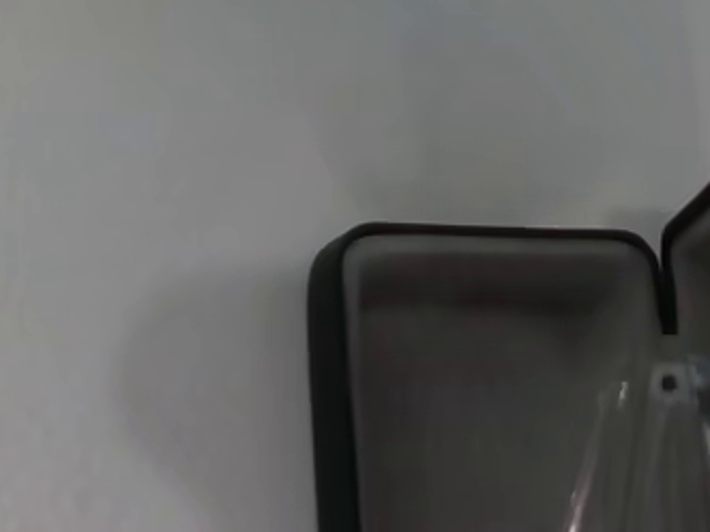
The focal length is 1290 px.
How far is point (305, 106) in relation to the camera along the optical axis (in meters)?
0.222

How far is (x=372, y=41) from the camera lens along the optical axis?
0.751 feet

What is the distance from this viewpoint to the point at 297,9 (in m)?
0.224

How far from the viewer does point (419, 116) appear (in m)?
0.230

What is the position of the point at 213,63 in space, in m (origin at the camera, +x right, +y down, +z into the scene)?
(-0.024, -0.034, 0.216)

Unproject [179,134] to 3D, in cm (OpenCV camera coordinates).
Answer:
(-2.9, -2.2, 21.3)

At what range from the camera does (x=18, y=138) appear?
203 millimetres

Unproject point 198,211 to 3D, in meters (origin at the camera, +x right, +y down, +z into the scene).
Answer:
(-0.026, -0.009, 0.213)

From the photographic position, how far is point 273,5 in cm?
22.2

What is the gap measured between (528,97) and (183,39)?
0.066 meters

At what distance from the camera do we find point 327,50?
22.5cm

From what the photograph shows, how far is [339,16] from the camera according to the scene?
0.745 ft

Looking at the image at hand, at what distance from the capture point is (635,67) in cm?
25.2
